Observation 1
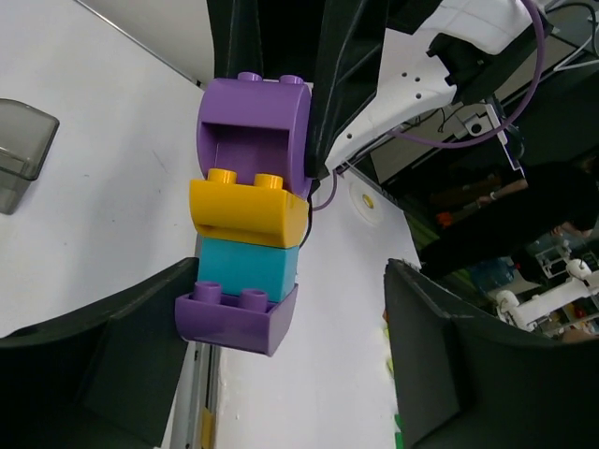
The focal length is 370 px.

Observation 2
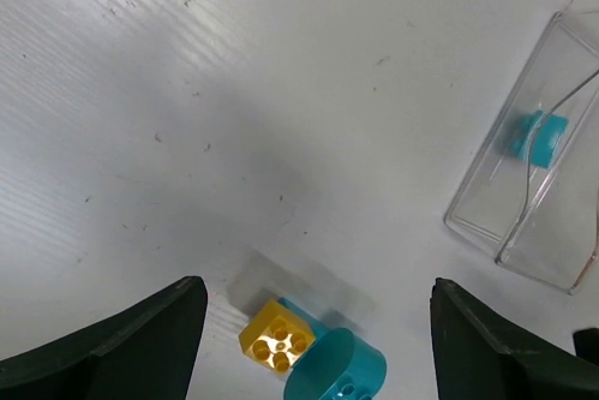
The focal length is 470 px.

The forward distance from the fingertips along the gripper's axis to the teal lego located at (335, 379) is 2.8 centimetres.
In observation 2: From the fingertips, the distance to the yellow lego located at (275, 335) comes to 13.1 centimetres.
